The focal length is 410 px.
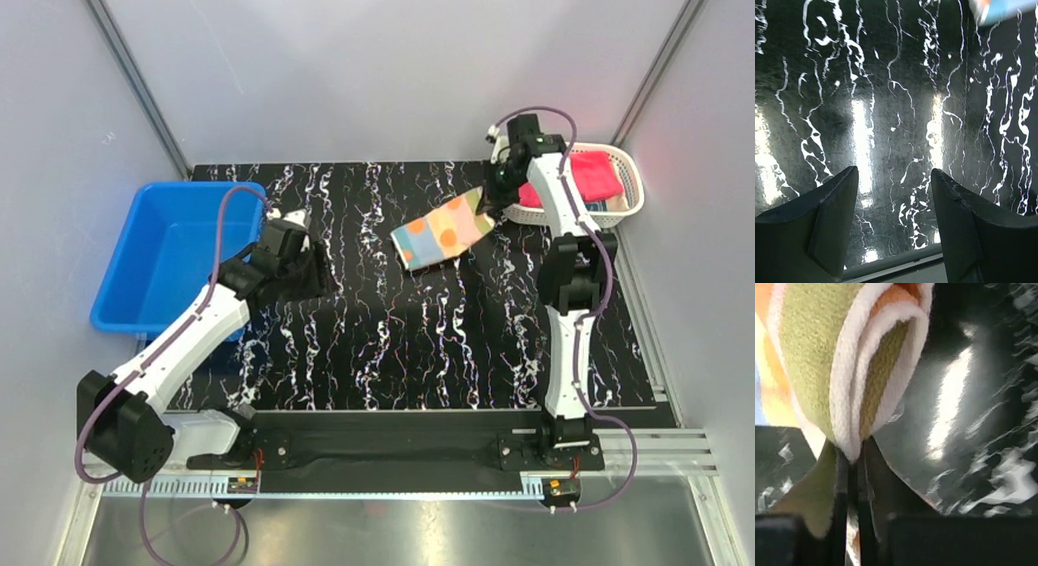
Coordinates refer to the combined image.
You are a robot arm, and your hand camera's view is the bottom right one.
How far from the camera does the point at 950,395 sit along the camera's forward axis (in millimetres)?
257

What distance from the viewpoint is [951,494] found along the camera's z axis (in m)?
0.29

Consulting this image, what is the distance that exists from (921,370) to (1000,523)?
22.2cm

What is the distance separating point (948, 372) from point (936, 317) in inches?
1.36

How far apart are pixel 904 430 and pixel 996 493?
0.07 m

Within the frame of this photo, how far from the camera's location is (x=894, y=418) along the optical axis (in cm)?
27.4

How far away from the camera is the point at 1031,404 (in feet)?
0.82

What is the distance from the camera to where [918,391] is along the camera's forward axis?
0.857 feet

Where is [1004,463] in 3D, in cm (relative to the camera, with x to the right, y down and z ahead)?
(6.9, 2.4, 27.2)

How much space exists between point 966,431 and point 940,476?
4.0cm

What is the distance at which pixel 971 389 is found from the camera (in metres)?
0.25

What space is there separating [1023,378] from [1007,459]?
0.06m

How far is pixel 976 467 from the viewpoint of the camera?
0.913 feet

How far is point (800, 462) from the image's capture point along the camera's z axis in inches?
12.30

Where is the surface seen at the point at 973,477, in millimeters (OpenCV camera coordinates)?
(51, 35, 283)

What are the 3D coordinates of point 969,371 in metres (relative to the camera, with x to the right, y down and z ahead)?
(0.043, -0.032, 0.247)

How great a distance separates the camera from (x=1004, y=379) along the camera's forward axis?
0.24 m

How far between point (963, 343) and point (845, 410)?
0.14 metres
